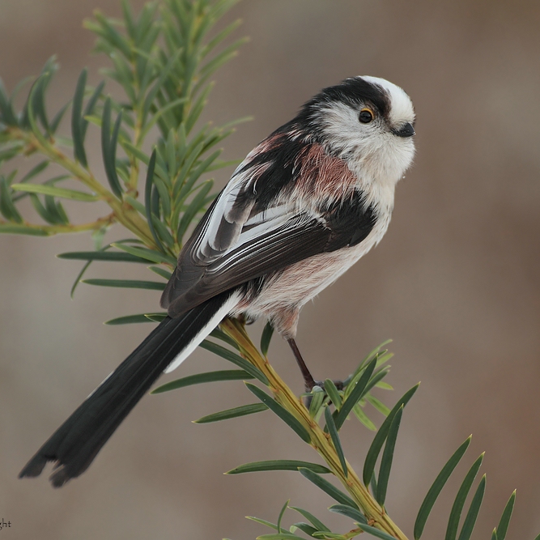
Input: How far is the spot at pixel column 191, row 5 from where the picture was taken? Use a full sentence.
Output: The z-distance from the camera to the spot at pixel column 191, row 5 is 21.5 centimetres.
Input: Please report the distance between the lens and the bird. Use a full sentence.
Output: The depth of the bird is 20.5 centimetres.
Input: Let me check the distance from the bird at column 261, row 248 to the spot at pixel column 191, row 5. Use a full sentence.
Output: A straight line from the bird at column 261, row 248 to the spot at pixel column 191, row 5 would be 6.4 centimetres long.
